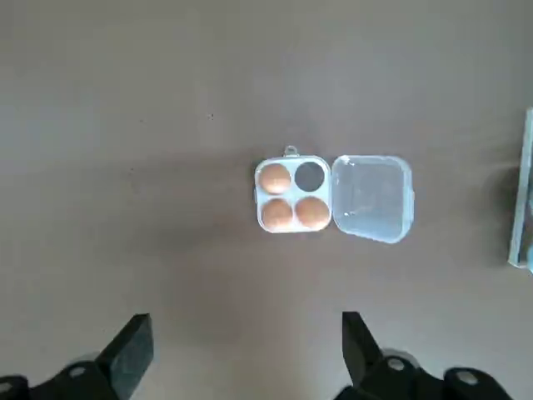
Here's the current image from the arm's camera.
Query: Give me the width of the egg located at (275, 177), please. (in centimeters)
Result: 4.2 centimeters
